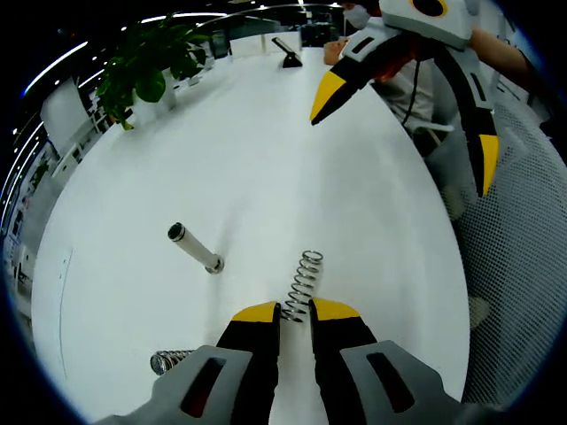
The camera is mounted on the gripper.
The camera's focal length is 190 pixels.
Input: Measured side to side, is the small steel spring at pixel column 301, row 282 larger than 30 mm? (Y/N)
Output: N
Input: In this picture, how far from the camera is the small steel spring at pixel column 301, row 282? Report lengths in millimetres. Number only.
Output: 133
